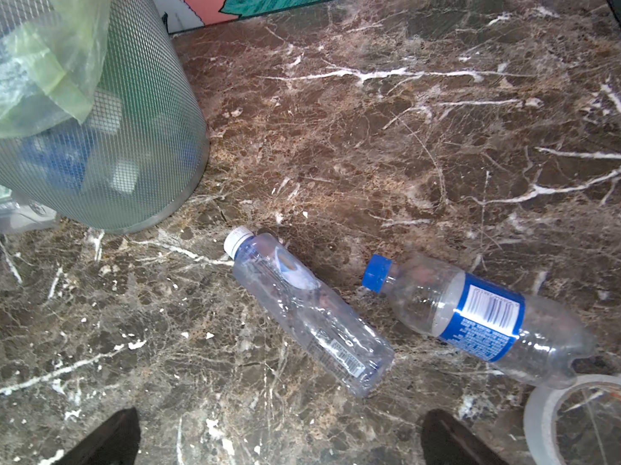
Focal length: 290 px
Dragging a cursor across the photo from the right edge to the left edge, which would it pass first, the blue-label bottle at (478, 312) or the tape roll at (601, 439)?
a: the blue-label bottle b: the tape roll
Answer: b
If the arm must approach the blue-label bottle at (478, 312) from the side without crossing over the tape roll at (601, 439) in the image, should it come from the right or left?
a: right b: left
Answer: b
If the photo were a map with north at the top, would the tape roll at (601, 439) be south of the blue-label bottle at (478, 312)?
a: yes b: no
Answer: a
